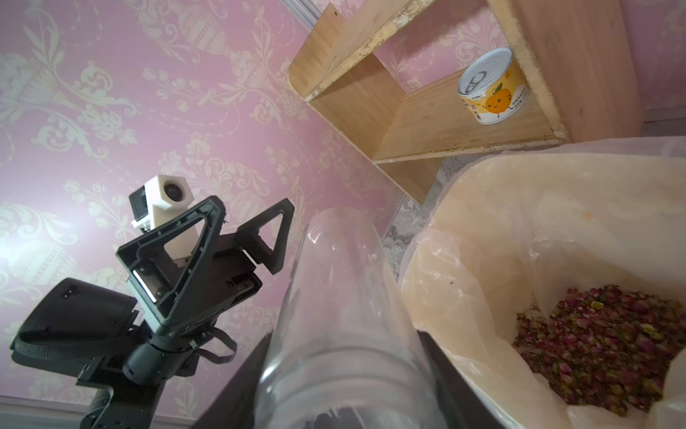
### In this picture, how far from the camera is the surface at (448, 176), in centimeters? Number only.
68.2

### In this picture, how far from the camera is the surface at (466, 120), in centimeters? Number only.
41.6

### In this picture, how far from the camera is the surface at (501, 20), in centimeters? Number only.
21.0

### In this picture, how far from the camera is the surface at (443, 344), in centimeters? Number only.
22.2

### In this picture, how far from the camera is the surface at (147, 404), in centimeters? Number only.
24.7

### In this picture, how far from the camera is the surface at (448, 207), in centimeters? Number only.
30.0

